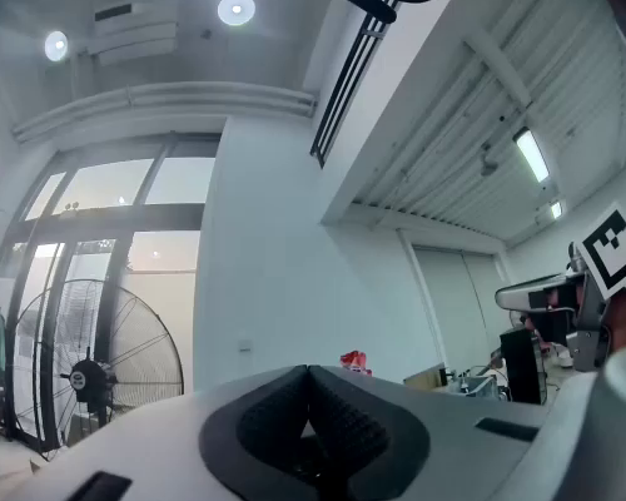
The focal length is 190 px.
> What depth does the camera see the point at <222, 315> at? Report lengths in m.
I'd estimate 1.340 meters.
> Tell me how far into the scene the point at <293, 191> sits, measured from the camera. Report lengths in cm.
About 234.5 centimeters.
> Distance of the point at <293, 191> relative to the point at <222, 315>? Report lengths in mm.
Roughly 1669 millimeters.
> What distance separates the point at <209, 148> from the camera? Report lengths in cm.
It's 289.5 centimeters away.
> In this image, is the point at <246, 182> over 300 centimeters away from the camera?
No
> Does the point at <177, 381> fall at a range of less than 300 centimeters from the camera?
Yes
